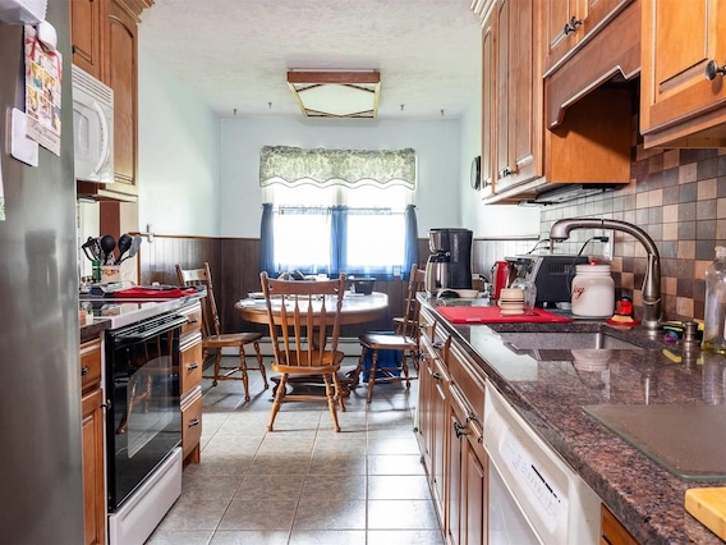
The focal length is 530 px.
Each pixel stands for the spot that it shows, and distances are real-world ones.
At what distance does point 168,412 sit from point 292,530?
707 mm

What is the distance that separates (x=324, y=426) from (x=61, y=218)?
2421 mm

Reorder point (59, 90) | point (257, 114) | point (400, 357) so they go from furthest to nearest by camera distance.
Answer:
point (257, 114) > point (400, 357) > point (59, 90)

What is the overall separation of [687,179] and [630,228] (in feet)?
0.65

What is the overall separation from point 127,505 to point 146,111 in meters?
2.81

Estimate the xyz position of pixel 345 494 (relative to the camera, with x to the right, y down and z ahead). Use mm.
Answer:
(-78, 1020, 2435)

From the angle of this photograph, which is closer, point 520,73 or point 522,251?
point 520,73

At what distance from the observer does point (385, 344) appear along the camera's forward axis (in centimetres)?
387

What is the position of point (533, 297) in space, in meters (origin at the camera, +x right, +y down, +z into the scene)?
(0.69, 0.10, 2.11)

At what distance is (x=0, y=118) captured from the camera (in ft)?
3.26

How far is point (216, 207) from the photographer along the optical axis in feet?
18.0

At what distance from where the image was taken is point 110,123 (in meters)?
2.35

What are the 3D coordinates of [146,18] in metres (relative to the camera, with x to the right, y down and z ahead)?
(-1.32, -1.55, 3.27)

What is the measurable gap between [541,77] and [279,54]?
2.54m

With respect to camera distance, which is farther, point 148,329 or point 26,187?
point 148,329

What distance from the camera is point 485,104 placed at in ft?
8.67

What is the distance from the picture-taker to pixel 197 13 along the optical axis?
10.5 ft

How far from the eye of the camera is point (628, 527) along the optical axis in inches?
20.5

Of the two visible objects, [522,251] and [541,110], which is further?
[522,251]

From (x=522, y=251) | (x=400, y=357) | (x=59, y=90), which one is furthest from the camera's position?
(x=400, y=357)

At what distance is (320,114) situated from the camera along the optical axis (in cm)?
490

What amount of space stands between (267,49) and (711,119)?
11.1 ft

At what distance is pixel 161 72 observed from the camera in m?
4.09
